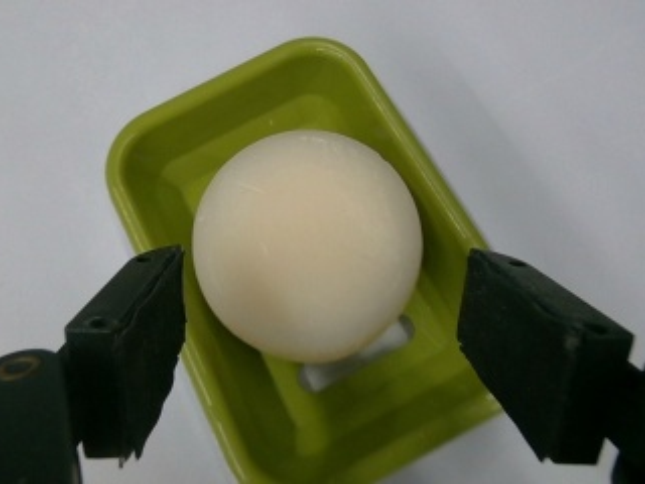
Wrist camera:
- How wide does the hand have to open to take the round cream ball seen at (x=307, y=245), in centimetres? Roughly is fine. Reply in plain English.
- The round cream ball seen at (x=307, y=245) has a width of 6 centimetres.
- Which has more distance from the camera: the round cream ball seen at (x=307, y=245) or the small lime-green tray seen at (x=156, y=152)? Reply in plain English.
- Looking at the small lime-green tray seen at (x=156, y=152) and the round cream ball seen at (x=307, y=245), the one further back is the small lime-green tray.
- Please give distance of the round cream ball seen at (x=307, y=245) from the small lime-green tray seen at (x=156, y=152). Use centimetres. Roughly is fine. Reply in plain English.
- distance from the round cream ball seen at (x=307, y=245) to the small lime-green tray seen at (x=156, y=152) is roughly 7 centimetres
